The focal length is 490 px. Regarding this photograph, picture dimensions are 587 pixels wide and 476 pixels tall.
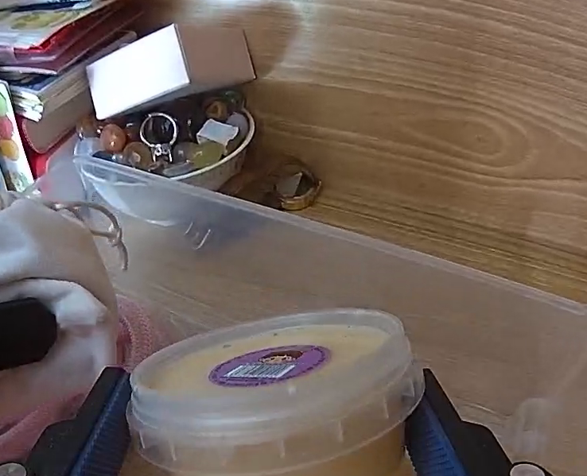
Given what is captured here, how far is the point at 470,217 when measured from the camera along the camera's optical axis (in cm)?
30.7

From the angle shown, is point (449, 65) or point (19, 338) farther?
point (449, 65)

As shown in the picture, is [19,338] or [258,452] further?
[19,338]

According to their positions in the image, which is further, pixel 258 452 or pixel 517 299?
pixel 517 299

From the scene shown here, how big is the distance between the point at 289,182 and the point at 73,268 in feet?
0.66

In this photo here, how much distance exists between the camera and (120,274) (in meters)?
0.27

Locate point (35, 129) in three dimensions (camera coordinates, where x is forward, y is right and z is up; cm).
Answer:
(25.5, -14.9, 6.5)

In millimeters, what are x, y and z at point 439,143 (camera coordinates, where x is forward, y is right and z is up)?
(286, 89, 58)

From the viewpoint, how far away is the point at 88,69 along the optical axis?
0.26 metres

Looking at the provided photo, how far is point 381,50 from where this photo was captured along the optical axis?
26.6 centimetres

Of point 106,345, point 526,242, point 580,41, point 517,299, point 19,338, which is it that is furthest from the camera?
point 526,242

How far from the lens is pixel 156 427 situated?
0.297 ft

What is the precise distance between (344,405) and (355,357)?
1.7 cm

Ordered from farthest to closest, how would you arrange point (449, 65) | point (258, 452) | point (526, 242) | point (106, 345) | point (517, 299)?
1. point (526, 242)
2. point (449, 65)
3. point (517, 299)
4. point (106, 345)
5. point (258, 452)

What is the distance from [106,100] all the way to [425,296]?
203 mm

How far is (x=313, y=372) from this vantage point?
9.7 centimetres

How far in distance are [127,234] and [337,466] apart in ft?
0.76

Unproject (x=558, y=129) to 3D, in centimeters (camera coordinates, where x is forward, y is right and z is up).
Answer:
(25.0, 15.4, 6.3)

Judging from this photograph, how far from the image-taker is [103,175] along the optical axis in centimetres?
23.0

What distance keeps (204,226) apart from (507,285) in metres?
0.13

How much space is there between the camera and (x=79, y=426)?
87 mm

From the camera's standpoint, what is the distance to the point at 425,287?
0.590 feet

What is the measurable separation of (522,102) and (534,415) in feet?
0.55
